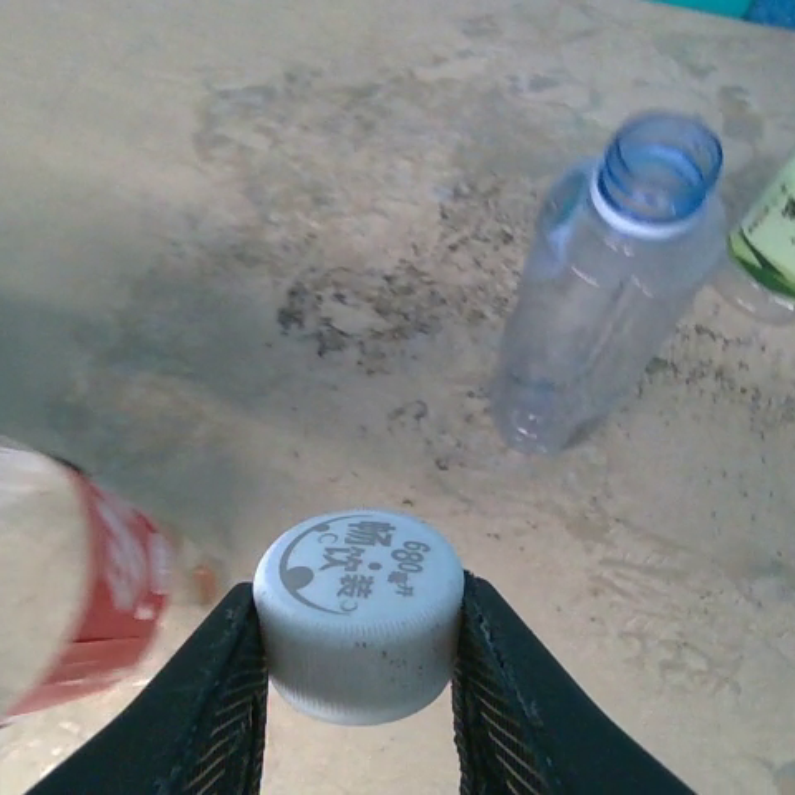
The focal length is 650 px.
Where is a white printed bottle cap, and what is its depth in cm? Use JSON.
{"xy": [361, 607], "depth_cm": 8.6}
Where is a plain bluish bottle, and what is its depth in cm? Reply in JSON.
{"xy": [613, 272], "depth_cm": 18.9}
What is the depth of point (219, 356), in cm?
35.7
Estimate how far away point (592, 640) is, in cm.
29.3
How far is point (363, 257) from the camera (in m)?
0.379
